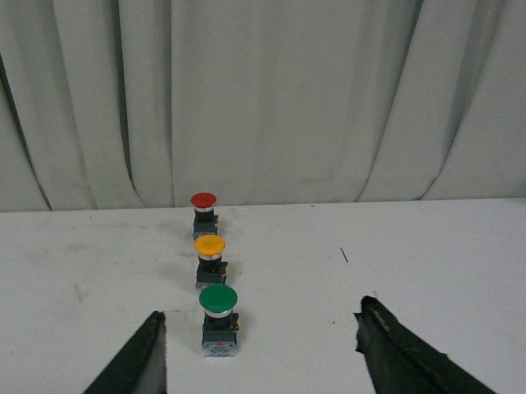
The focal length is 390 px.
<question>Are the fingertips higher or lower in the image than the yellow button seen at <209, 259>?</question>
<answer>In the image, the fingertips appear lower than the yellow button seen at <209, 259>.</answer>
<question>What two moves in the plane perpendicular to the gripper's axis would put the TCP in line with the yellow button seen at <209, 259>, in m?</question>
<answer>Go 0.015 m to the left and 0.202 m down.</answer>
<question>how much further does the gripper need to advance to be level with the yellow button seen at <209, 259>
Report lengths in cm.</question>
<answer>31.7 cm in the pointing direction.</answer>
